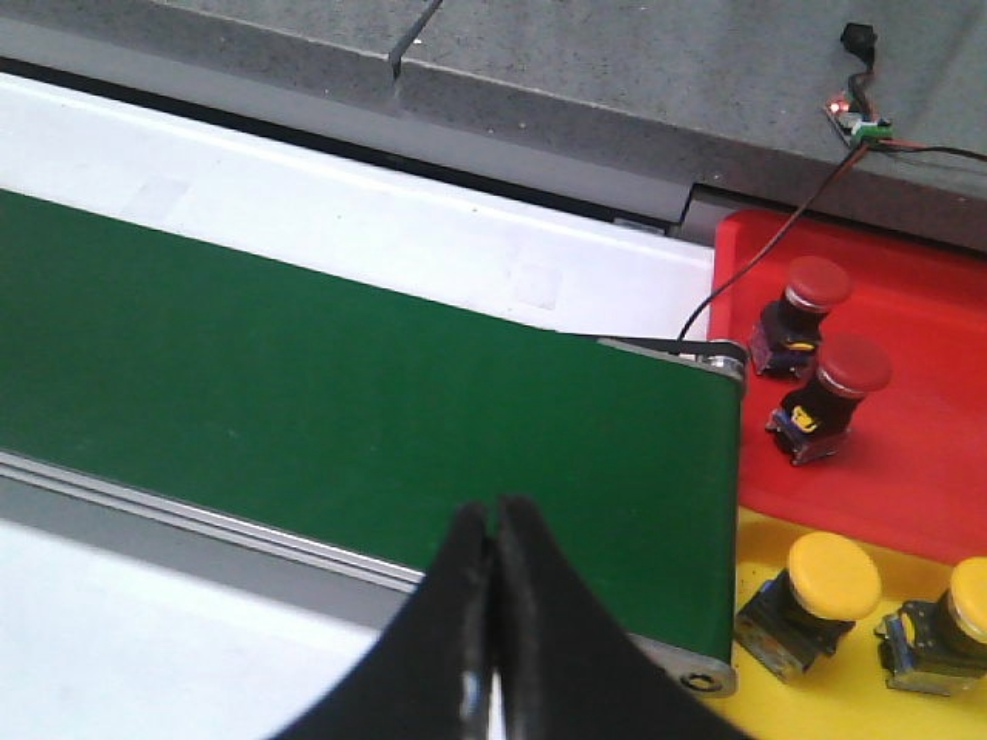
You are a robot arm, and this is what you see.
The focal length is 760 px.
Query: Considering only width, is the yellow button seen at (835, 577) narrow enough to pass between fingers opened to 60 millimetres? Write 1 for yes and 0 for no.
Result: 1
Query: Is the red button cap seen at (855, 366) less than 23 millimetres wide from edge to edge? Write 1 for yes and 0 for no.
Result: 0
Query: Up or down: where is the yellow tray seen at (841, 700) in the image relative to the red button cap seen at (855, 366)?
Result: down
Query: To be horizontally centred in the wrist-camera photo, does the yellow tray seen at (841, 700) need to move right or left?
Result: left
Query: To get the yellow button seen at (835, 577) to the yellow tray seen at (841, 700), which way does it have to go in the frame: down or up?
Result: down
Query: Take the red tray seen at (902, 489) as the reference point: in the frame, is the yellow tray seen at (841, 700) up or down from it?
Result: down
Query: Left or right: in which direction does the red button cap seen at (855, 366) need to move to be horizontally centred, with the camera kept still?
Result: left
